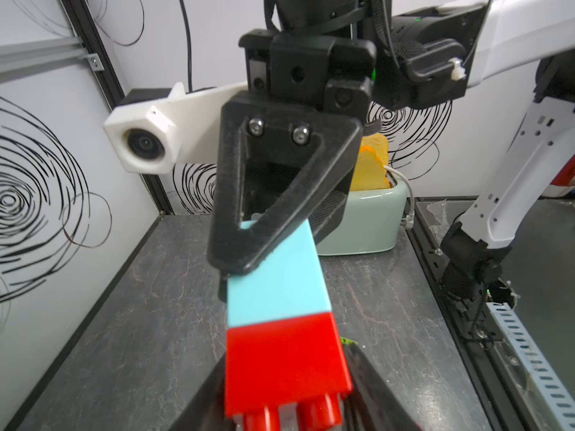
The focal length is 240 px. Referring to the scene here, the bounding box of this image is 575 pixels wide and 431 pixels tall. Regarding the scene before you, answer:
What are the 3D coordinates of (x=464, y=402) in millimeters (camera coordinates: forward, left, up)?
(354, -265, -261)

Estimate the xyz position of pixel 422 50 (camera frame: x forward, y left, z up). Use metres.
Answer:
(0.163, -0.093, 0.106)

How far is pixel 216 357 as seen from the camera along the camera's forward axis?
0.430m

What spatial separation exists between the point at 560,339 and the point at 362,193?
0.404 m

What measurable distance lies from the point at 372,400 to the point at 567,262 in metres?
0.742

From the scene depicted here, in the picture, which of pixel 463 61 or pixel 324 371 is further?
pixel 463 61

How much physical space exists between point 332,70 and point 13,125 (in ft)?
1.948

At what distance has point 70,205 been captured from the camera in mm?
520

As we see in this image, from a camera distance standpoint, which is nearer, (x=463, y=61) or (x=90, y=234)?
(x=463, y=61)

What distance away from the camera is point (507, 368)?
1.235ft

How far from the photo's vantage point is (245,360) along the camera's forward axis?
66 mm

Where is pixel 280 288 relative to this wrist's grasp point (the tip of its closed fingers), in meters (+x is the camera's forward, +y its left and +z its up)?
(-0.017, 0.004, 0.029)

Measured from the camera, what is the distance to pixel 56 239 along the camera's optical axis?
489 mm

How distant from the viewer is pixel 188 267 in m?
0.592

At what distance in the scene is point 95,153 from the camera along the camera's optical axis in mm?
580

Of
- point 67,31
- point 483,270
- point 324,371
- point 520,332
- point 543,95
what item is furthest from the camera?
point 67,31

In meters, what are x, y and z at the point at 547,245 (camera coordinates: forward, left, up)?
(0.549, -0.607, -0.065)

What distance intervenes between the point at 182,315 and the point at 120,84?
21.39 inches

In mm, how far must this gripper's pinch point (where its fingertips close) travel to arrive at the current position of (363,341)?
395

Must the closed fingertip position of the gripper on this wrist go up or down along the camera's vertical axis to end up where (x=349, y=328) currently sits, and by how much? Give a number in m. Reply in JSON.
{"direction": "down", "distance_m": 0.147}

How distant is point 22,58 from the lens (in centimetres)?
41.9

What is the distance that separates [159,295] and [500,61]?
0.640m

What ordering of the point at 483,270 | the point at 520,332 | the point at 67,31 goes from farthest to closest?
the point at 67,31, the point at 520,332, the point at 483,270

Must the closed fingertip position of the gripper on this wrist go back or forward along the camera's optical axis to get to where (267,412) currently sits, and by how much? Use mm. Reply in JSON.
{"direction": "back", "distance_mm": 34}

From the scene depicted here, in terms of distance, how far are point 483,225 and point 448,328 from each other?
0.195 meters

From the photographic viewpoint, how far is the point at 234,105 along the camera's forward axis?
115 millimetres

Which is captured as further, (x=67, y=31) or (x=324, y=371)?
(x=67, y=31)
